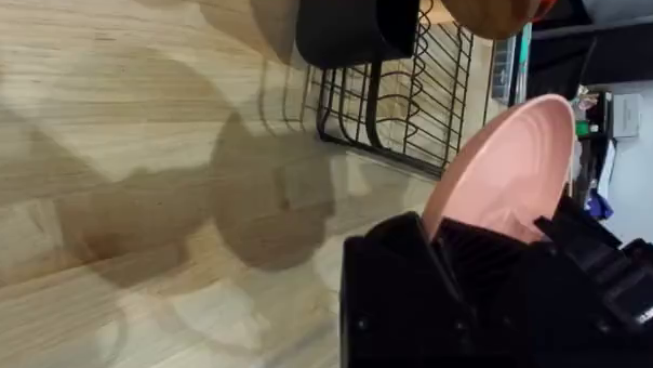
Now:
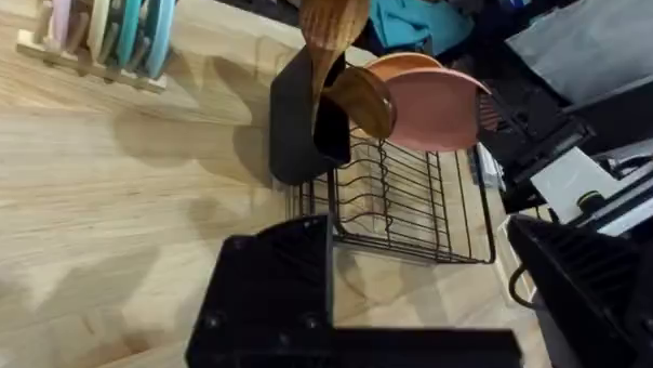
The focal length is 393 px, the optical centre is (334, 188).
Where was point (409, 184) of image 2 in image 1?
[435, 87]
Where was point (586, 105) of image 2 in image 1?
[608, 27]
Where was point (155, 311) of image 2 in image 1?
[130, 208]
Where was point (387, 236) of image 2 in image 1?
[403, 146]
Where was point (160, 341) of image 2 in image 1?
[136, 245]
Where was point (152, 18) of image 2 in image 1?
out of view
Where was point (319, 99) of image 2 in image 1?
out of view
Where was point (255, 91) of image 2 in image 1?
out of view
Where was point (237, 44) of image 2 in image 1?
out of view
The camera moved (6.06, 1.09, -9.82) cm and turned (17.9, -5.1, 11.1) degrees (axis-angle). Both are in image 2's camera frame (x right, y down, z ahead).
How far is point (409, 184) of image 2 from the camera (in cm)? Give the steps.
Same point in image 1: (435, 87)
Lens distortion: small
With the camera's turn undone = (435, 87) rotated by (-17.9, 5.1, -11.1) degrees = (459, 190)
Parallax in x = 459 − 409 = 50 px
Pixels from centre = 459 − 334 = 125 px
Depth = (focal length × move right − pixels from centre × move ahead) ÷ parallax = (393 × 6.06 − 125 × (-9.82)) ÷ 50 = (2381.58 − (-1227.5)) ÷ 50 = 3609.08 ÷ 50 = 72.2 cm
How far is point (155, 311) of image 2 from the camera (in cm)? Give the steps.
Same point in image 1: (130, 208)
Lens distortion: small
With the camera's turn undone = (130, 208) rotated by (-17.9, 5.1, -11.1) degrees = (178, 372)
Parallax in y = 372 − 311 = 61 px
Pixels from centre = 372 − 188 = 184 px
Depth = (focal length × move down − pixels from centre × move ahead) ÷ parallax = (393 × 1.09 − 184 × (-9.82)) ÷ 61 = (428.37 − (-1806.88)) ÷ 61 = 2235.25 ÷ 61 = 36.6 cm
